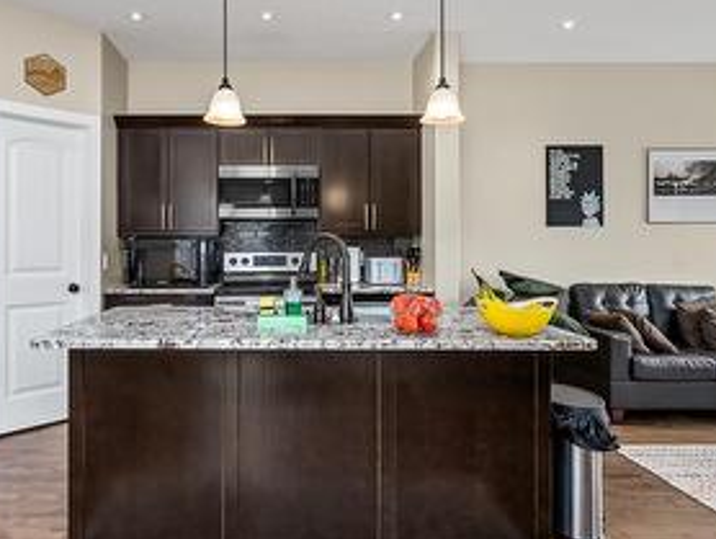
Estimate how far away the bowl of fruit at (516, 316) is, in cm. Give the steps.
Edge pixels: (475, 304), (555, 314)
Actual size ≈ 30.6 cm
Size in pixels = sqrt((555 - 475)^2 + (314 - 304)^2) = 81 px
Focal length ≈ 630 px
Distance = focal length * actual size / size in pixels = 630 * 30.6 / 81 = 238.0 cm
